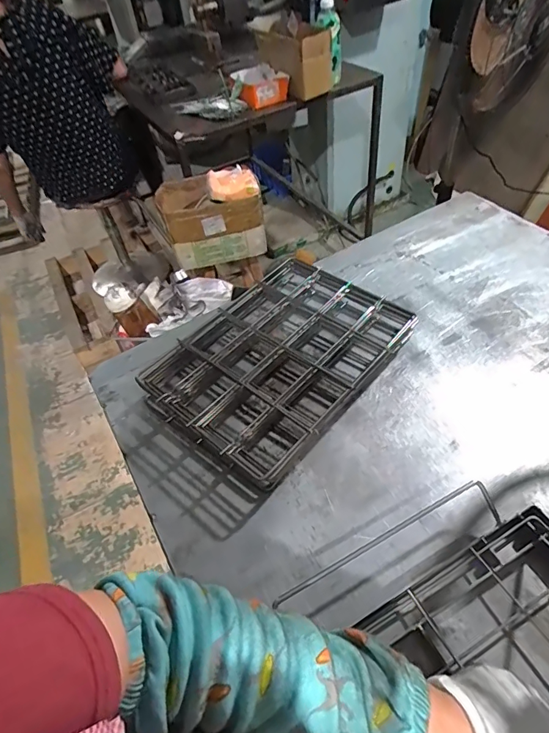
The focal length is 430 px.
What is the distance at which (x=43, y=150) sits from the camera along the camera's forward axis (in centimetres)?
159.3

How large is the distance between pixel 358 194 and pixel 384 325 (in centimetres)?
187.1

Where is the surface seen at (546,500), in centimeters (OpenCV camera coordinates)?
(29.0, 14.3, 46.3)

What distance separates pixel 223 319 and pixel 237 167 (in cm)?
71.8

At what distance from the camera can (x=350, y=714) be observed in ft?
0.932

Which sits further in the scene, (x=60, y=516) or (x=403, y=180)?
(x=403, y=180)

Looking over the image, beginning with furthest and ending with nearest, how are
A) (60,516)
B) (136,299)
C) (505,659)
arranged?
(60,516), (136,299), (505,659)

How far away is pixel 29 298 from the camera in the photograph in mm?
2411

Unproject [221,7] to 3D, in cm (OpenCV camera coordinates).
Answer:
(-21.0, -141.3, 170.9)

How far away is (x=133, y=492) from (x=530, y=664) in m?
1.309

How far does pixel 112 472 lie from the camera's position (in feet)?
5.043

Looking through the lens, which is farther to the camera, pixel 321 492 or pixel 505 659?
pixel 321 492

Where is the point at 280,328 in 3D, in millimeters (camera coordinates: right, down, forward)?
(9, -59, 674)

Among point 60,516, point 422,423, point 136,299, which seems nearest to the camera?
point 422,423

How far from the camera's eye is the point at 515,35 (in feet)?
3.707

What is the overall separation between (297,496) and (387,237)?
0.524 m

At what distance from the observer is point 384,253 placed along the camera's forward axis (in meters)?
0.771

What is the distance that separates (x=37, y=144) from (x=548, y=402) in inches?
70.20

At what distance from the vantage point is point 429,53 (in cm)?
229.0

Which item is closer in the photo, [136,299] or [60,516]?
[136,299]

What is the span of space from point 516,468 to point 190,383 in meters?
0.405

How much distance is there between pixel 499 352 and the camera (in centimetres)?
60.5

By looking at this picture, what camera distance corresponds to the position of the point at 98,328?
227.8cm
